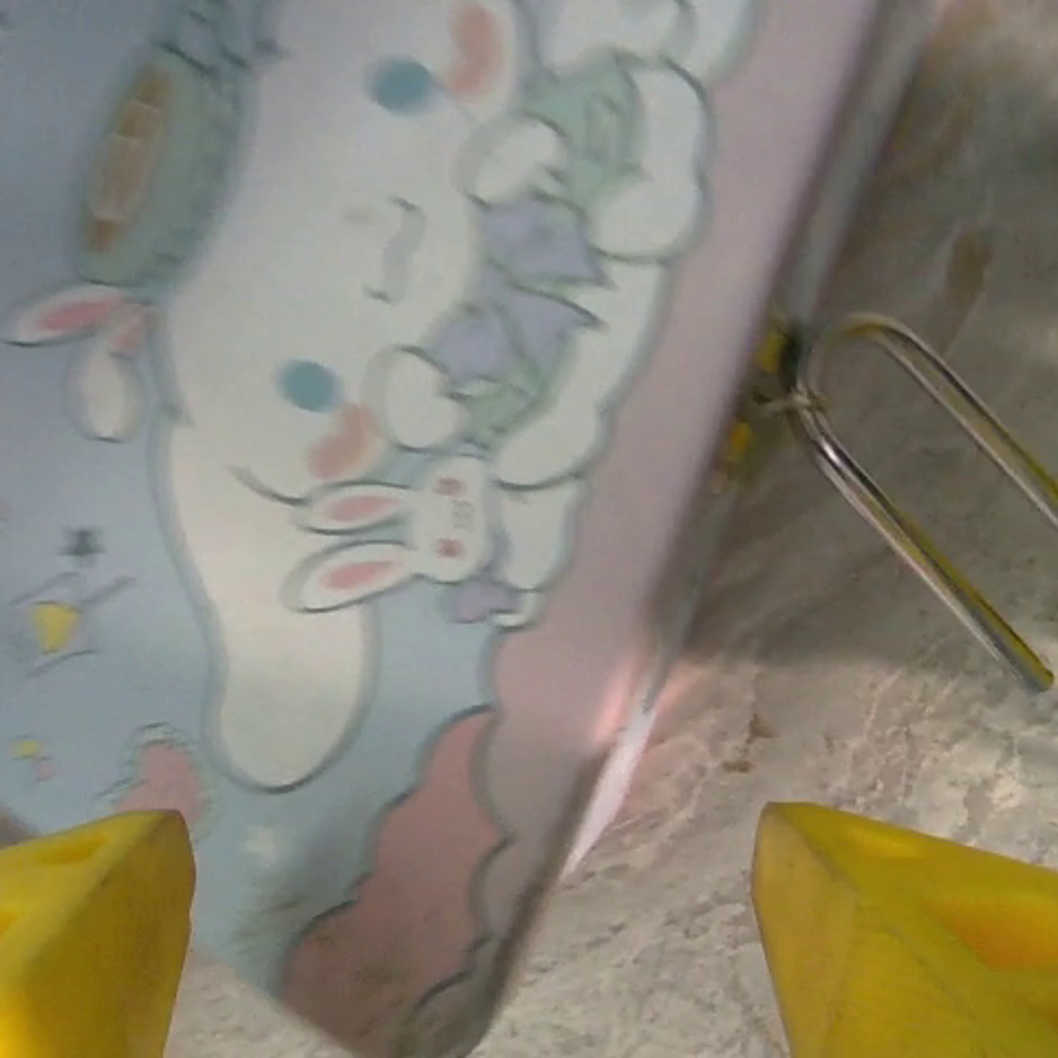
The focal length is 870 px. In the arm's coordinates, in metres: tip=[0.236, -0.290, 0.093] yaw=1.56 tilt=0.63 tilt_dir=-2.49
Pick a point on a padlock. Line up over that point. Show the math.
Padlock: pixel (937, 380)
Where the gripper would land: (630, 731)
Gap right in the picture ≈ 0.051 m
Gap up in the picture ≈ 0.062 m
Picture right, in the arm's axes = (cos(yaw), sin(yaw)) = (cos(1.56), sin(1.56)) = (0.011, 1.000)
Picture up, in the arm's axes = (-sin(yaw), cos(yaw)) = (-1.000, 0.011)
Move = gap right · picture right + gap up · picture up = 0.051 · (0.011, 1.000) + 0.062 · (-1.000, 0.011) = (-0.061, 0.052) m
Target = tip + move = (0.236, -0.290) + (-0.061, 0.052) = (0.175, -0.238) m
Distance to move = √((-0.061)² + 0.052²) = 0.080 m
Lined up to begin with (within 0.02 m)? 0.080 ≥ 0.02, so no
